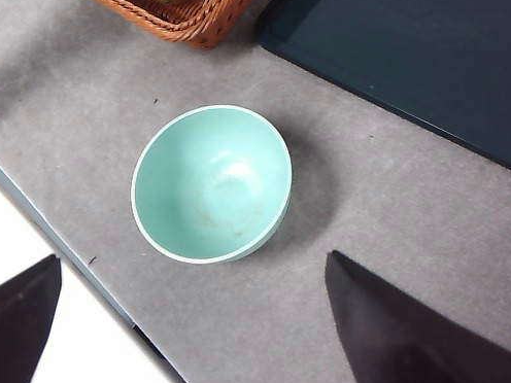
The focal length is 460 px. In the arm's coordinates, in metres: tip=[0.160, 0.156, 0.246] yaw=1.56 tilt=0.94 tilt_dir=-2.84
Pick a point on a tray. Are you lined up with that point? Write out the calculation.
Tray: at (412, 25)
Where the gripper would land, going straight down: (325, 357)
Offset right in the picture ≈ 0.102 m
Offset up in the picture ≈ 0.242 m
Picture right, in the arm's axes = (cos(yaw), sin(yaw)) = (cos(1.56), sin(1.56)) = (0.011, 1.000)
Picture up, in the arm's axes = (-sin(yaw), cos(yaw)) = (-1.000, 0.011)
Move = offset right · picture right + offset up · picture up = 0.102 · (0.011, 1.000) + 0.242 · (-1.000, 0.011) = (-0.241, 0.105) m
Goal = tip + move = (0.160, 0.156) + (-0.241, 0.105) = (-0.081, 0.261) m
Length of the move = √((-0.241)² + 0.105²) = 0.263 m
Lined up (within 0.02 m)? 0.263 ≥ 0.02, so no
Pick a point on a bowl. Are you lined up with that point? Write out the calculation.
Bowl: at (211, 182)
Where the gripper would land, going straight down: (325, 357)
Offset right in the picture ≈ -0.071 m
Offset up in the picture ≈ 0.132 m
Picture right, in the arm's axes = (cos(yaw), sin(yaw)) = (cos(1.56), sin(1.56)) = (0.011, 1.000)
Picture up, in the arm's axes = (-sin(yaw), cos(yaw)) = (-1.000, 0.011)
Move = offset right · picture right + offset up · picture up = -0.071 · (0.011, 1.000) + 0.132 · (-1.000, 0.011) = (-0.133, -0.070) m
Goal = tip + move = (0.160, 0.156) + (-0.133, -0.070) = (0.027, 0.086) m
Length of the move = √((-0.133)² + (-0.070)²) = 0.150 m
Lined up (within 0.02 m)? 0.150 ≥ 0.02, so no
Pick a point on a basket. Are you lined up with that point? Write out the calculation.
Basket: at (218, 11)
Where the gripper would land, going straight down: (325, 357)
Offset right in the picture ≈ -0.042 m
Offset up in the picture ≈ 0.257 m
Picture right, in the arm's axes = (cos(yaw), sin(yaw)) = (cos(1.56), sin(1.56)) = (0.011, 1.000)
Picture up, in the arm's axes = (-sin(yaw), cos(yaw)) = (-1.000, 0.011)
Move = offset right · picture right + offset up · picture up = -0.042 · (0.011, 1.000) + 0.257 · (-1.000, 0.011) = (-0.257, -0.039) m
Goal = tip + move = (0.160, 0.156) + (-0.257, -0.039) = (-0.097, 0.117) m
Length of the move = √((-0.257)² + (-0.039)²) = 0.260 m
Lined up (within 0.02 m)? 0.260 ≥ 0.02, so no
